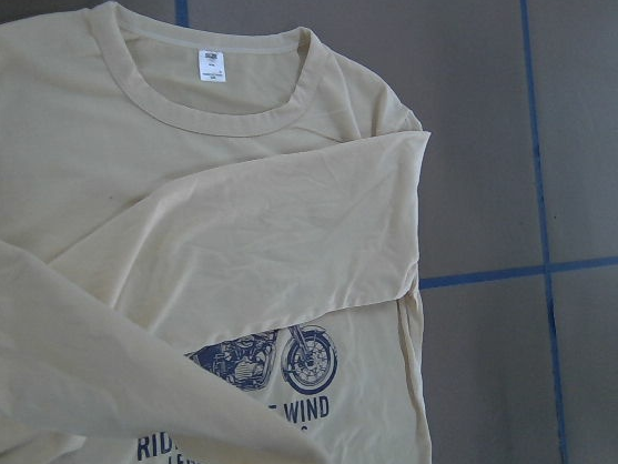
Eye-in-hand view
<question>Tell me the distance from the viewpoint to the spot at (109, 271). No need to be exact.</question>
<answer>Roughly 35 cm</answer>
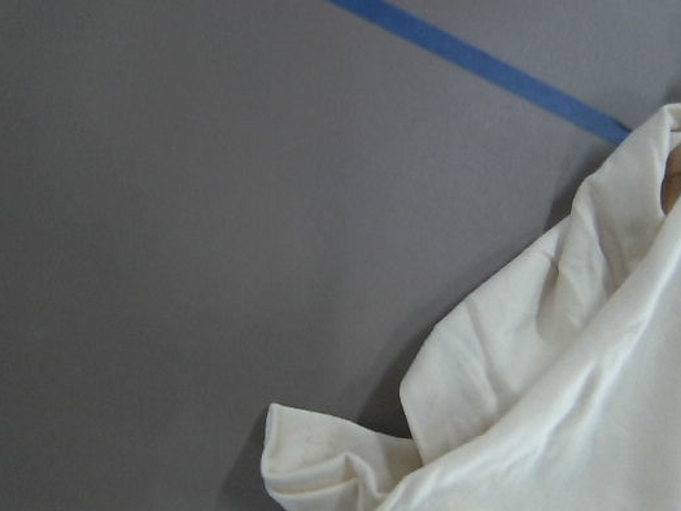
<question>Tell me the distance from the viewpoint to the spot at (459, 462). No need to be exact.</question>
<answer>Roughly 19 cm</answer>
